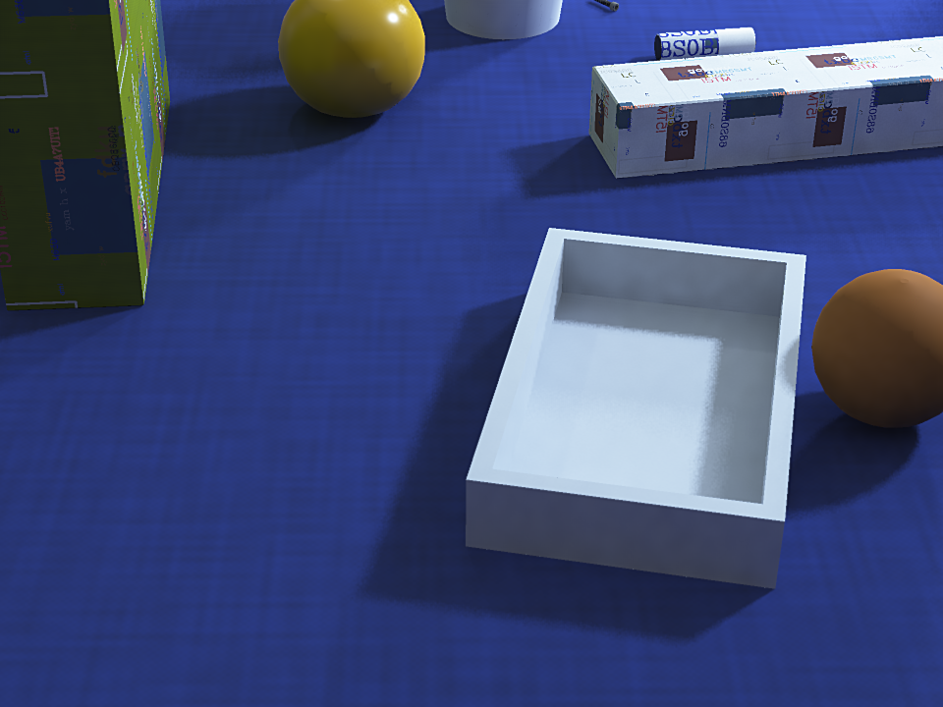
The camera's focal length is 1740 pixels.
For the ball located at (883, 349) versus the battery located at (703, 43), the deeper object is the battery.
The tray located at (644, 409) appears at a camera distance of 632 millimeters.
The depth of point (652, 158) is 782 millimeters.
